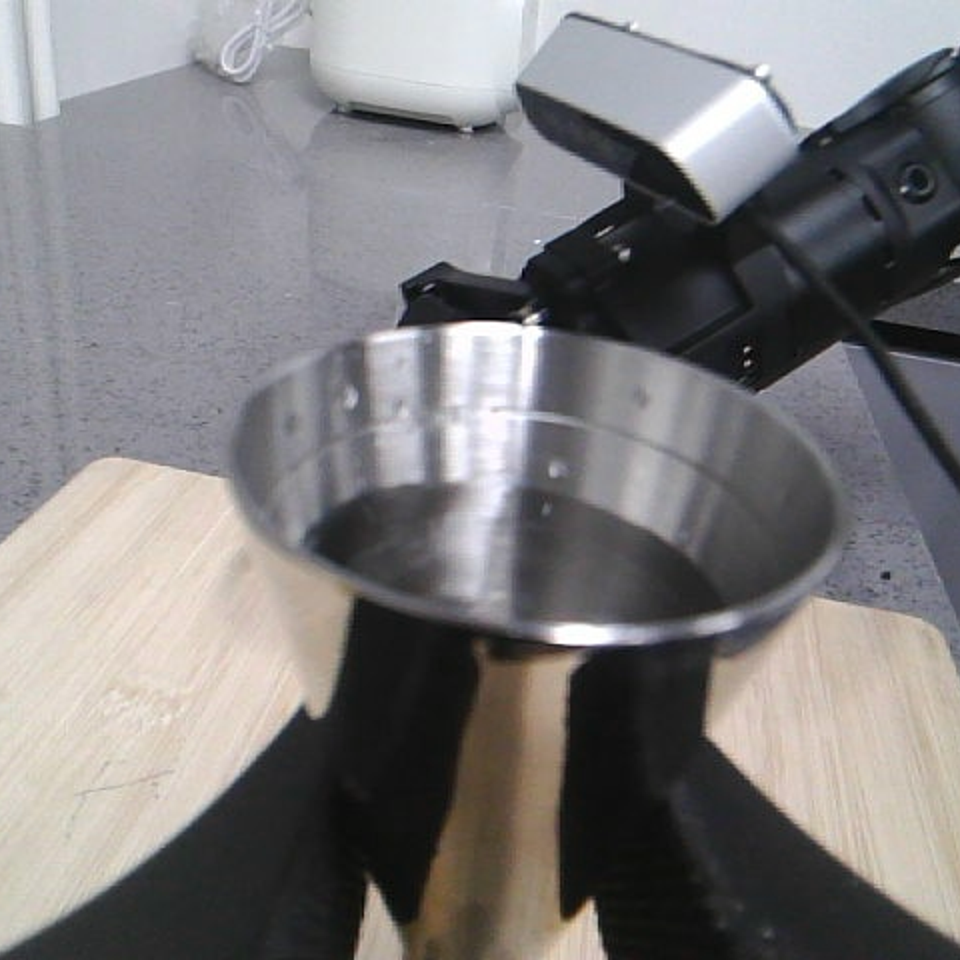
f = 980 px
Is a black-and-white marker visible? No
